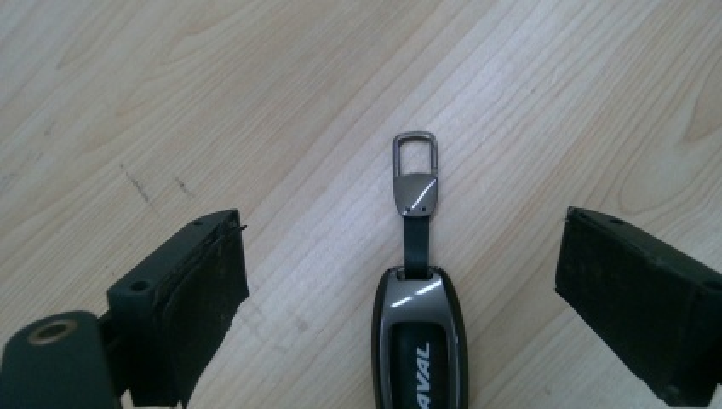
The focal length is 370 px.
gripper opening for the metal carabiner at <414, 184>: 2.0cm
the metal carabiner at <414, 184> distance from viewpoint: 17.2cm
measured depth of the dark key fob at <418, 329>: 16.1cm
